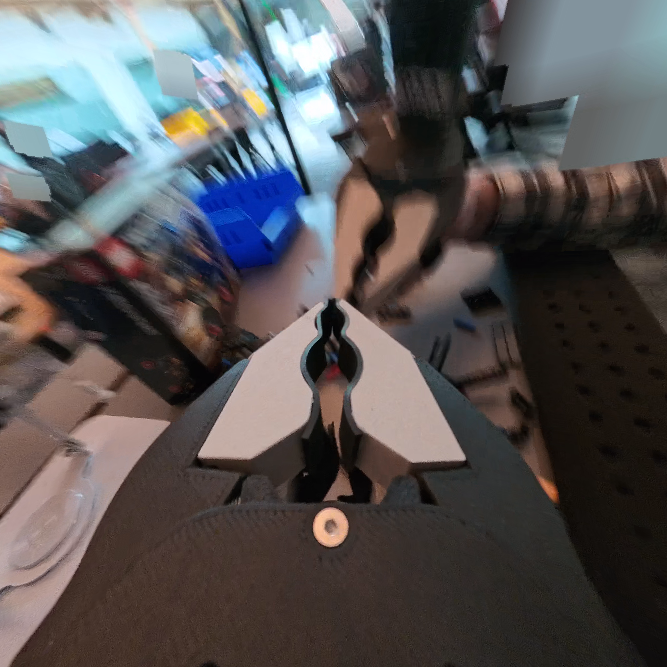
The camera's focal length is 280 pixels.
Question: Compare the depth of the spot at (309, 167) and the printed toy box at pixel (144, 288); which is closer to the camera?
Answer: The printed toy box at pixel (144, 288).

Question: I wonder if the black dotted mat at pixel (595, 361) is further away from the camera than the spot at (1, 383). Write 1 for yes and 0 for no.
Answer: 0

Question: How far off is the spot at (106, 299) from whoever took this picture?
Answer: 24 cm.

